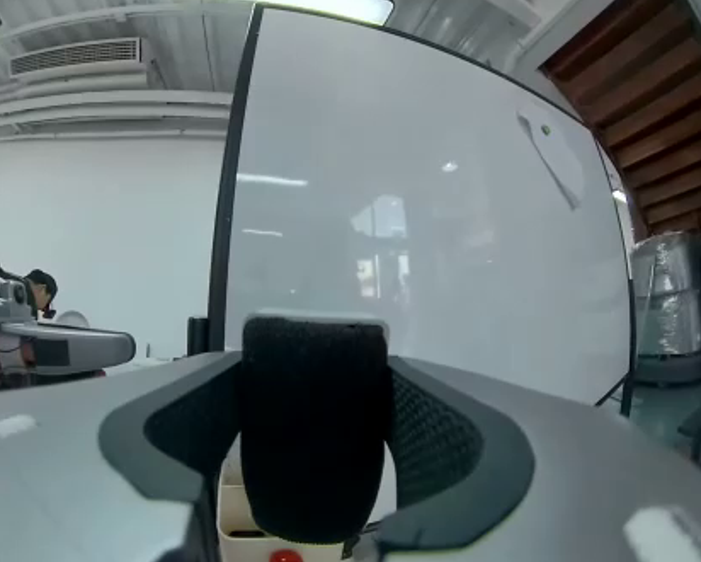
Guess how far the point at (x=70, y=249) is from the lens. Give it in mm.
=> It's about 1491 millimeters away.
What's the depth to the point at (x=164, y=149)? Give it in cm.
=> About 183.3 centimeters.
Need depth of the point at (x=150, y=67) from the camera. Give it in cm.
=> 117.0 centimeters or so.
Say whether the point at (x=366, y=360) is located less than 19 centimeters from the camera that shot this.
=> Yep.
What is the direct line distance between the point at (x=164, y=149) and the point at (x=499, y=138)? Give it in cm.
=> Straight line: 267.6 centimeters.
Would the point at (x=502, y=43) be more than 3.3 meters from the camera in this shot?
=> Nope.
